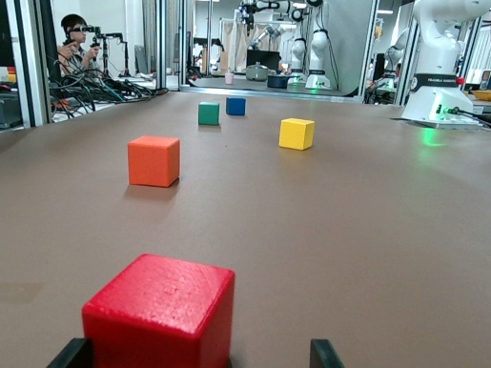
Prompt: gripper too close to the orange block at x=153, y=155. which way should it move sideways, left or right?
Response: right

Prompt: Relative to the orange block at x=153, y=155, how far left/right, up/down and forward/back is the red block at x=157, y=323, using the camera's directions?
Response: 2.3 inches to the right; 3.9 inches down; 11.2 inches back

